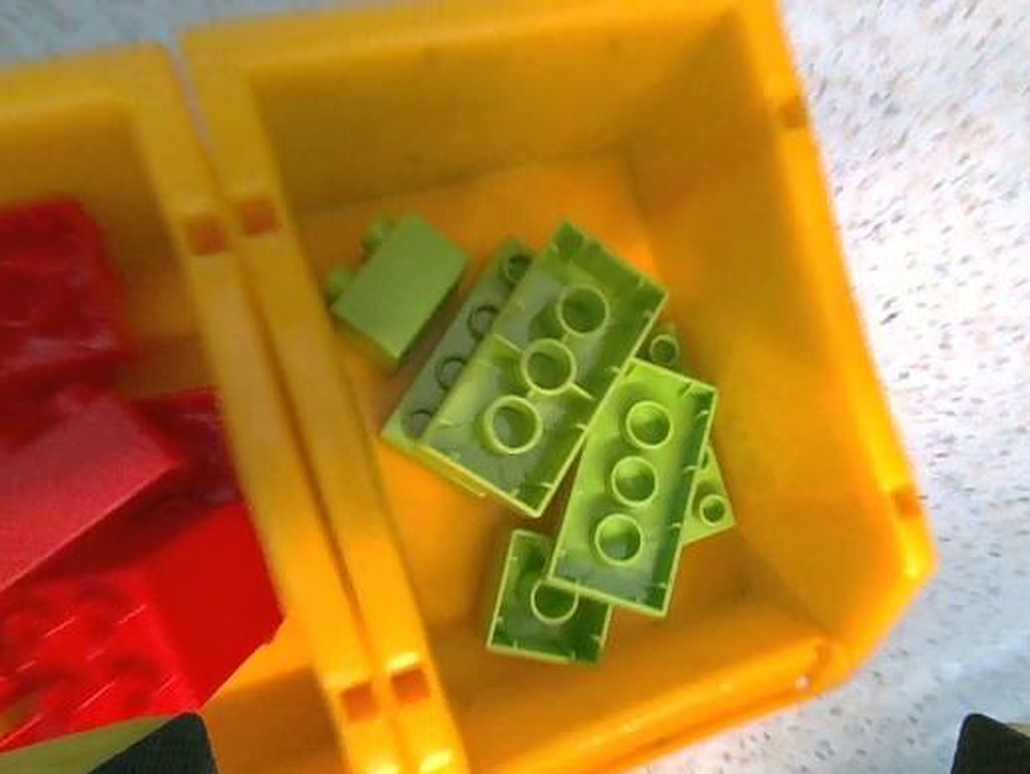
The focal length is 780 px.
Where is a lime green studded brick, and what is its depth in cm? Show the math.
Pixel: (539, 621)
Opposite edges: (496, 588), (609, 609)
Apparent size = √((609 − 496)² + (609 − 588)²) = 115 px
Physical size ≈ 3.0 cm
Distance = focal length × physical size / apparent size = 780 × 3.0 / 115 = 20.3 cm
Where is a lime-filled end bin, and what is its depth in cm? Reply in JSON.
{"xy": [655, 128], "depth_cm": 20.9}
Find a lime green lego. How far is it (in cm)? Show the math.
Pixel: (388, 299)
Opposite edges: (356, 331), (436, 233)
Apparent size = √((436 − 356)² + (331 − 233)²) = 127 px
Physical size ≈ 3.1 cm
Distance = focal length × physical size / apparent size = 780 × 3.1 / 127 = 19.0 cm
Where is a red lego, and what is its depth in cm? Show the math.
Pixel: (30, 307)
Opposite edges: (5, 209), (36, 385)
Apparent size = √((36 − 5)² + (385 − 209)²) = 179 px
Physical size ≈ 3.5 cm
Distance = focal length × physical size / apparent size = 780 × 3.5 / 179 = 15.3 cm
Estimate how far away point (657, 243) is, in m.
0.23
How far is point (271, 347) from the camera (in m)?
0.14
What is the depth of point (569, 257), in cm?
19.6
